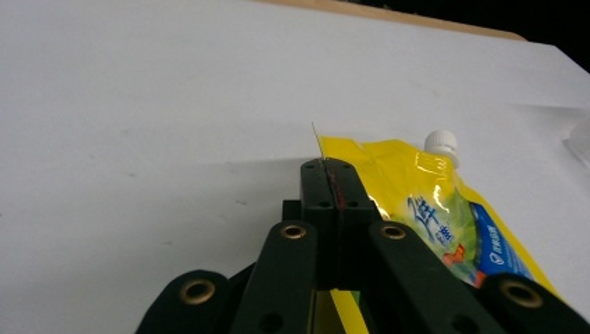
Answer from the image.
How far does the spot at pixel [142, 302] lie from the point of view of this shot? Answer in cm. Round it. 11 cm
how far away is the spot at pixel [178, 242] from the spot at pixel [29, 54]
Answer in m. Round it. 0.14 m
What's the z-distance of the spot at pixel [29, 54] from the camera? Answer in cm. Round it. 16 cm
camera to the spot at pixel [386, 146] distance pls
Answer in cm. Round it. 18 cm
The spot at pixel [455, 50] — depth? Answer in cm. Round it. 38 cm
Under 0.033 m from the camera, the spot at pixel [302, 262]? No
